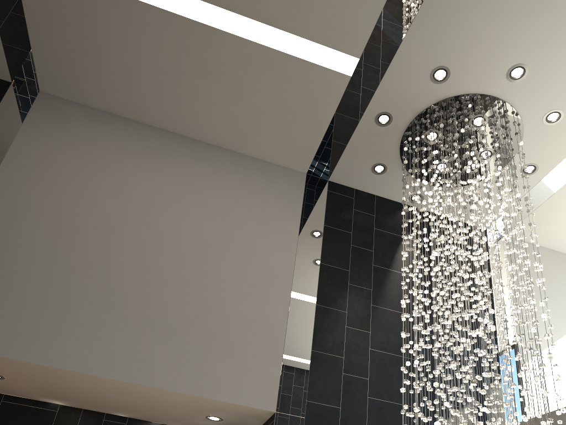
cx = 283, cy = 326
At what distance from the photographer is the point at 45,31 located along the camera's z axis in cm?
477

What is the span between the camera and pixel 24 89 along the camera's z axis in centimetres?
536

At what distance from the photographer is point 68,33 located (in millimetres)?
4764

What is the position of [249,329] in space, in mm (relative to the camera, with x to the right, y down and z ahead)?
(-344, 25, 4910)

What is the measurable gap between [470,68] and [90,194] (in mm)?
4014

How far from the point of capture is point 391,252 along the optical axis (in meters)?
5.90

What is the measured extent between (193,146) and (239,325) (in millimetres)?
2376

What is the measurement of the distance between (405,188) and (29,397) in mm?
4763

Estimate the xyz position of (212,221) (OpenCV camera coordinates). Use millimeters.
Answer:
(-789, -1180, 5337)

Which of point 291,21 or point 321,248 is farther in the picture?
point 321,248

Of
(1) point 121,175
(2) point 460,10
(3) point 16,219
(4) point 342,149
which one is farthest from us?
(4) point 342,149

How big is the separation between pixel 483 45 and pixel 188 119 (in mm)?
3164

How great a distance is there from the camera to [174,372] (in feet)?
14.8

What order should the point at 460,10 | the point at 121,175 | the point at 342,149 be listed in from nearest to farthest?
the point at 460,10 < the point at 121,175 < the point at 342,149

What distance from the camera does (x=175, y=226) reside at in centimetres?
517

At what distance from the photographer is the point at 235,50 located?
15.5 feet

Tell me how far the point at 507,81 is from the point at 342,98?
1.61 metres

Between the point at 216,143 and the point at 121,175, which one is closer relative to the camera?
the point at 121,175

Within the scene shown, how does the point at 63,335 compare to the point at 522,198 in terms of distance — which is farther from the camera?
the point at 522,198

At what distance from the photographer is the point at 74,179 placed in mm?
5064

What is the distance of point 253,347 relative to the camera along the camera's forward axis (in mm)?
4838

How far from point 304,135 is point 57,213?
9.30ft

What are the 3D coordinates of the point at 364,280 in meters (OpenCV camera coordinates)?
(0.96, -0.54, 5.60)
